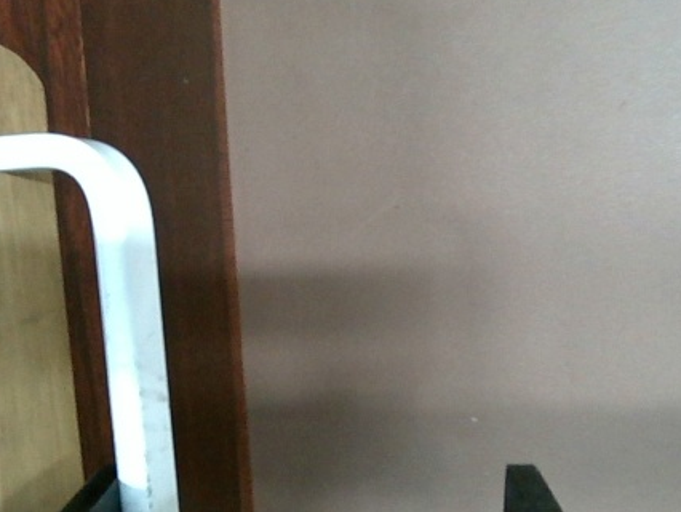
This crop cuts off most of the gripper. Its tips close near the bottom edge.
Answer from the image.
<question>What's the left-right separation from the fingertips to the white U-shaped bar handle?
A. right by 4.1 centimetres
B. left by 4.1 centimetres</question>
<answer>B</answer>
